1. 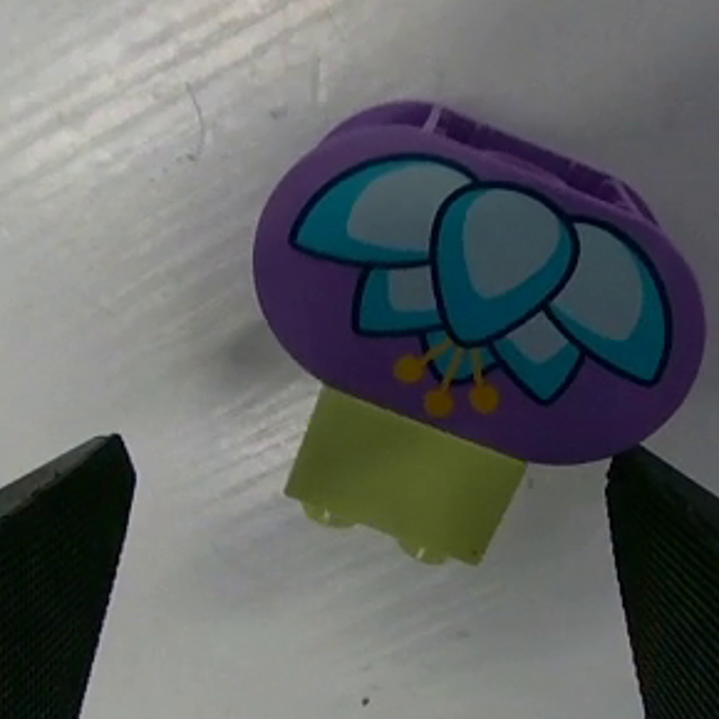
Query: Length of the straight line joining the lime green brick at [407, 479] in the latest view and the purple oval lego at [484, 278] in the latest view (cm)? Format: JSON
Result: {"estimate_cm": 3.3}
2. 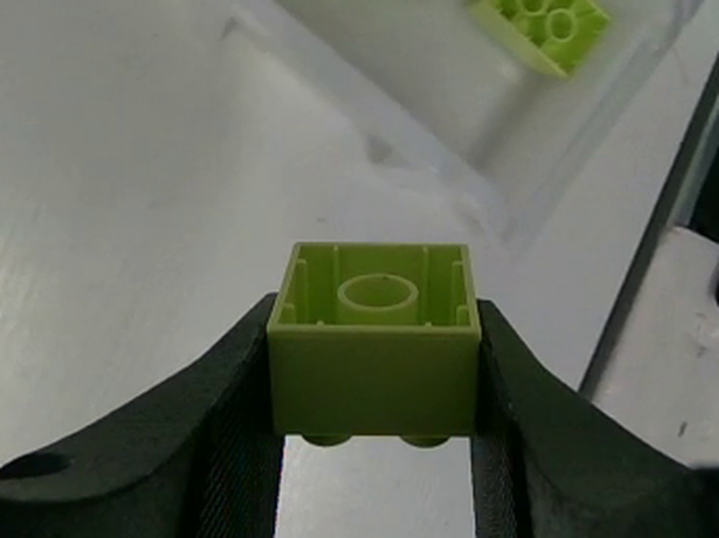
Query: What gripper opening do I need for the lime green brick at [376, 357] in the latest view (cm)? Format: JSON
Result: {"estimate_cm": 3.2}
